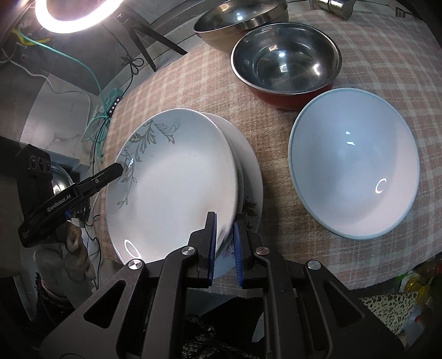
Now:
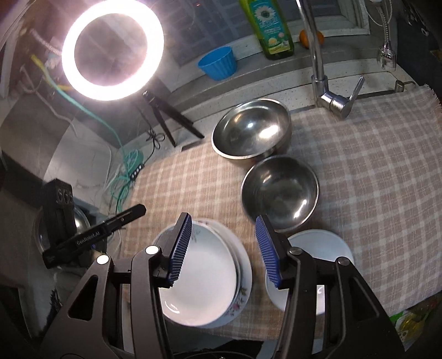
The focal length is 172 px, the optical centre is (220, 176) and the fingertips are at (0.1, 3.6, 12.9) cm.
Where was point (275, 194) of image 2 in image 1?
[276, 65]
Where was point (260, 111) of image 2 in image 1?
[249, 2]
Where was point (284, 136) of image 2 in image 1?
[277, 7]
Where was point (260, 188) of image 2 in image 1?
[256, 58]
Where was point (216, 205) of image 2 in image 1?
[202, 102]
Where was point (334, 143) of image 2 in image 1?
[340, 34]
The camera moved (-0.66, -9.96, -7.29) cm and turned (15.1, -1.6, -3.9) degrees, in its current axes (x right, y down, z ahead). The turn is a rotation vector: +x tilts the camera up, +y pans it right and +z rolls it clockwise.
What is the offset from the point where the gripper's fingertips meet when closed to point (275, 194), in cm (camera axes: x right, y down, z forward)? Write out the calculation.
In image 1: (276, 65)
Lens distortion: too large to triangulate
Estimated depth ≈ 25.2 cm
Right of the camera ≈ 8.3 cm
Down from the camera ≈ 2.9 cm
Offset = (right, down, depth) - fingertips = (8.3, 2.9, 25.2) - (0.1, 3.6, 12.9) = (8.2, -0.7, 12.3) cm
Between the fingers? no
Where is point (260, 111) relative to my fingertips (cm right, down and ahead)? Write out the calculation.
In image 1: (249, 2)
Lens distortion: too large to triangulate
Estimated depth ≈ 30.3 cm
Right of the camera ≈ 7.6 cm
Down from the camera ≈ -12.3 cm
Offset = (right, down, depth) - fingertips = (7.6, -12.3, 30.3) - (0.1, 3.6, 12.9) = (7.5, -15.9, 17.4) cm
Between the fingers? no
